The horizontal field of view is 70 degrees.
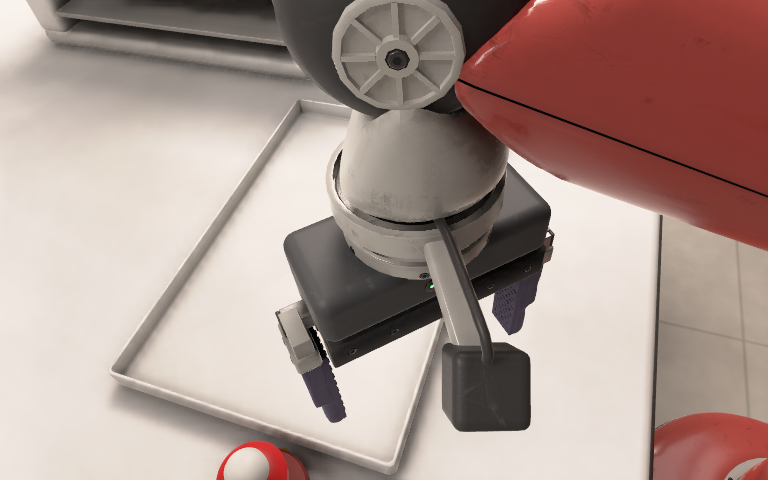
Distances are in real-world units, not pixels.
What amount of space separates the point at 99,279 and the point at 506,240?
1.493 feet

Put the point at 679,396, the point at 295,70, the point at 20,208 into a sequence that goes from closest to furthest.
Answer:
the point at 20,208, the point at 295,70, the point at 679,396

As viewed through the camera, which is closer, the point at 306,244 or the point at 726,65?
the point at 726,65

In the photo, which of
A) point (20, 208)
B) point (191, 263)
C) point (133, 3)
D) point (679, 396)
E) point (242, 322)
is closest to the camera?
point (242, 322)

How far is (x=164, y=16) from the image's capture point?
2.463ft

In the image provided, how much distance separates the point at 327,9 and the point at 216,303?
1.381 feet

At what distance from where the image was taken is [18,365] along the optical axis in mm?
485

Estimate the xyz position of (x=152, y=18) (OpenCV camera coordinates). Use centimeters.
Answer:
(-31.7, -30.3, 74.9)

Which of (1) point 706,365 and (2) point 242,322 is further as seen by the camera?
(1) point 706,365

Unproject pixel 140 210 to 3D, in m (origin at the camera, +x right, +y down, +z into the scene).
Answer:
(-0.266, -0.032, 0.597)

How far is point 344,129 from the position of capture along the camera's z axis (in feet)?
2.15

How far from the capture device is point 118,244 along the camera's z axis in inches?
22.36

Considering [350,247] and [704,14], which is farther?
[350,247]

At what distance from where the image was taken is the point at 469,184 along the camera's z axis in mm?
169

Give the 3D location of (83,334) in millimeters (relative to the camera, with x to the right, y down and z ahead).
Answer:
(-275, 86, 501)

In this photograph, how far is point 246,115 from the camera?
0.69 meters

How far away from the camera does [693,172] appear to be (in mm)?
152

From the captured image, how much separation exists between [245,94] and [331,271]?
564mm

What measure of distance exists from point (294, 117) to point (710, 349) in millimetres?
1139

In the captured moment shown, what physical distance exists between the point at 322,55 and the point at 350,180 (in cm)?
4.6

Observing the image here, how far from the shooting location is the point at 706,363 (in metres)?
1.26

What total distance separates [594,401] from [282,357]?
0.839ft

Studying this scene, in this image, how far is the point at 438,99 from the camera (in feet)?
0.47
